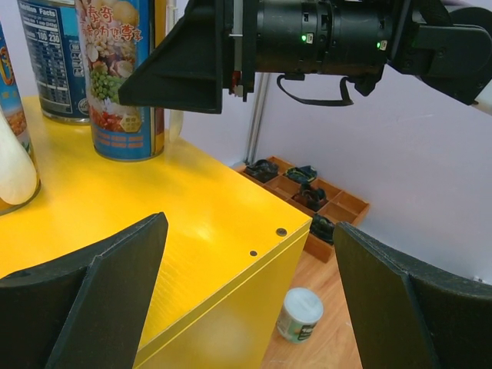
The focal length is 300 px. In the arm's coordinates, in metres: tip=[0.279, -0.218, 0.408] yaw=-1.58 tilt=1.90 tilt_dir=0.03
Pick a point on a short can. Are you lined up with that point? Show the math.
Short can: pixel (11, 103)
Going straight down, the gripper lands at: (237, 291)
Error right in the picture: about -0.147 m
Error up in the picture: about 0.055 m
Picture right, in the arm's axes = (cos(yaw), sin(yaw)) = (cos(-1.58), sin(-1.58)) = (-0.009, -1.000)
Picture up, in the arm's axes = (-sin(yaw), cos(yaw)) = (1.000, -0.009)
Move = error right * picture right + error up * picture up = -0.147 * (-0.009, -1.000) + 0.055 * (1.000, -0.009) = (0.056, 0.147) m
Target = tip + move = (0.279, -0.218) + (0.056, 0.147) = (0.335, -0.071) m
Distance to move = sqrt(0.056^2 + 0.147^2) = 0.157 m
Lined up (within 0.02 m)? 0.157 >= 0.02, so no
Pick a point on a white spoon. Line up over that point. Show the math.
White spoon: pixel (18, 169)
Going straight down, the gripper lands at: (237, 291)
Error right in the picture: about -0.141 m
Error up in the picture: about 0.040 m
Picture right, in the arm's axes = (cos(yaw), sin(yaw)) = (cos(-1.58), sin(-1.58)) = (-0.009, -1.000)
Picture up, in the arm's axes = (-sin(yaw), cos(yaw)) = (1.000, -0.009)
Move = error right * picture right + error up * picture up = -0.141 * (-0.009, -1.000) + 0.040 * (1.000, -0.009) = (0.041, 0.141) m
Target = tip + move = (0.279, -0.218) + (0.041, 0.141) = (0.320, -0.077) m
Distance to move = sqrt(0.041^2 + 0.141^2) = 0.147 m
Lined up before moving (within 0.02 m)? 0.147 >= 0.02, so no
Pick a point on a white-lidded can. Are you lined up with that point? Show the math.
White-lidded can: pixel (301, 313)
Going straight down, the gripper lands at: (237, 291)
Error right in the picture: about 0.129 m
Error up in the picture: about 0.198 m (measured parallel to the ground, though from here the point appears below the landing spot)
Picture right, in the arm's axes = (cos(yaw), sin(yaw)) = (cos(-1.58), sin(-1.58)) = (-0.009, -1.000)
Picture up, in the arm's axes = (-sin(yaw), cos(yaw)) = (1.000, -0.009)
Move = error right * picture right + error up * picture up = 0.129 * (-0.009, -1.000) + 0.198 * (1.000, -0.009) = (0.197, -0.131) m
Target = tip + move = (0.279, -0.218) + (0.197, -0.131) = (0.476, -0.349) m
Distance to move = sqrt(0.197^2 + (-0.131)^2) = 0.237 m
Lined up (within 0.02 m)? 0.237 >= 0.02, so no
